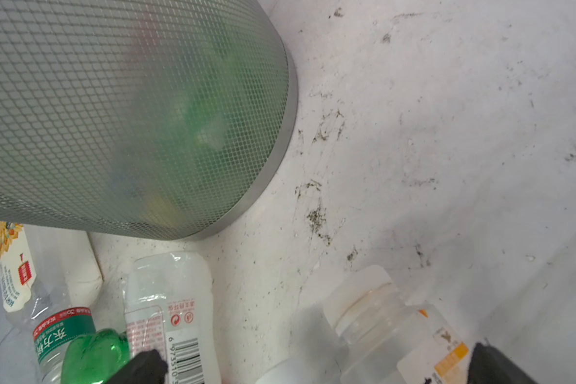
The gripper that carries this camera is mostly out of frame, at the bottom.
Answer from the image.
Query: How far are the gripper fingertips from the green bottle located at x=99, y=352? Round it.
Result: 20 centimeters
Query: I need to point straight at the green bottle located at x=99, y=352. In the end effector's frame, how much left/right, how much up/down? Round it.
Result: left by 15 centimeters, down by 11 centimeters
